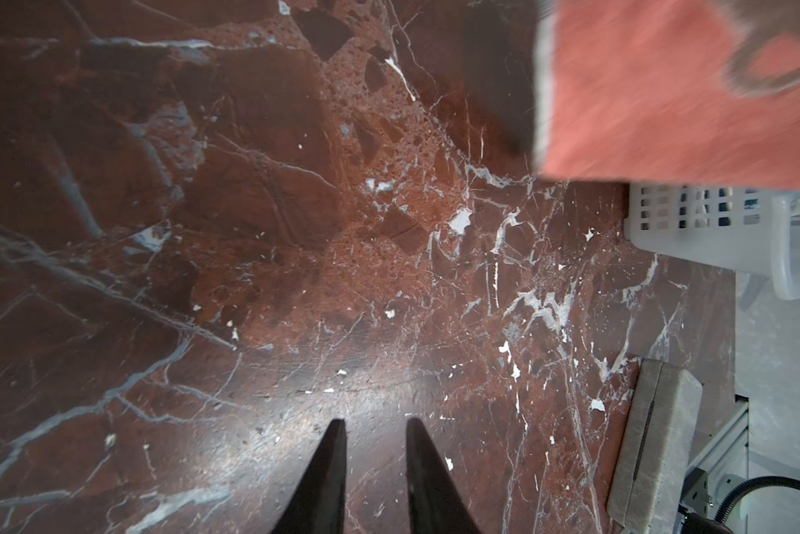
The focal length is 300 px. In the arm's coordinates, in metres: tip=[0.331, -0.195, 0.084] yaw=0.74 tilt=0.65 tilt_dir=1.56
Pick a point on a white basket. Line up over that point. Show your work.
White basket: at (694, 227)
Where the gripper would land: (308, 367)
Offset right in the image: about 0.304 m
Offset up in the image: about 0.079 m
Image right, in the arm's axes = (cos(yaw), sin(yaw)) = (cos(0.74), sin(0.74)) = (0.738, 0.674)
Image up, in the arm's axes = (-sin(yaw), cos(yaw)) = (-0.674, 0.738)
Move = offset right * image right + offset up * image up = 0.304 * (0.738, 0.674) + 0.079 * (-0.674, 0.738) = (0.171, 0.263) m
Goal = tip + move = (0.331, -0.195) + (0.171, 0.263) = (0.502, 0.068) m
Length of the move = sqrt(0.171^2 + 0.263^2) = 0.314 m
Already lined up (within 0.02 m)? 0.314 >= 0.02, so no
